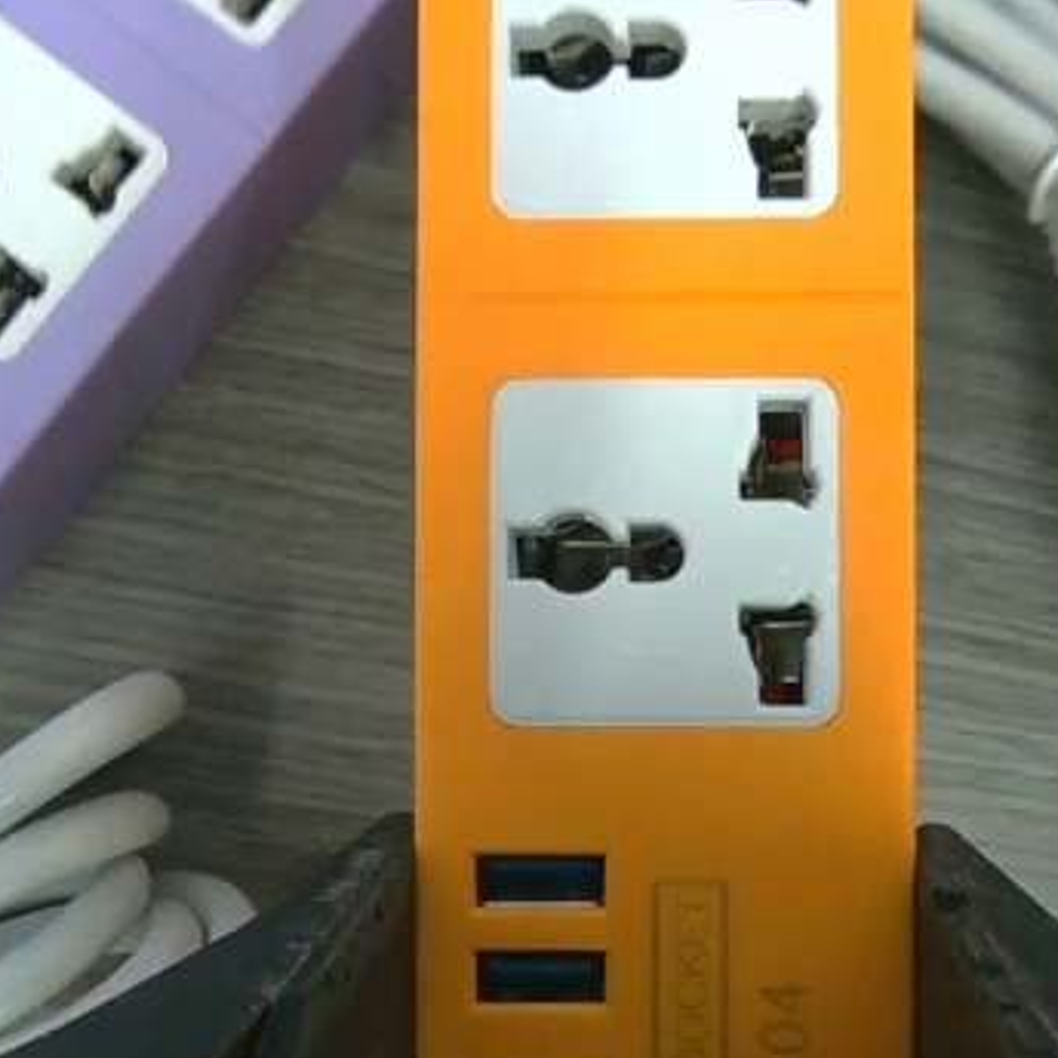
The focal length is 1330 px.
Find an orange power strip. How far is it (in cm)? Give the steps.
Location: (665, 87)
Opposite edges: (419, 652), (914, 652)
Size in the image = 914 − 419 = 495 px
Actual size ≈ 4.8 cm
Depth = focal length × actual size ÷ size in the image = 1330 × 4.8 ÷ 495 = 12.9 cm
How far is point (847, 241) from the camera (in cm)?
12.9
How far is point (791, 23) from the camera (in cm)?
12.9
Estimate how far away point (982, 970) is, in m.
0.103
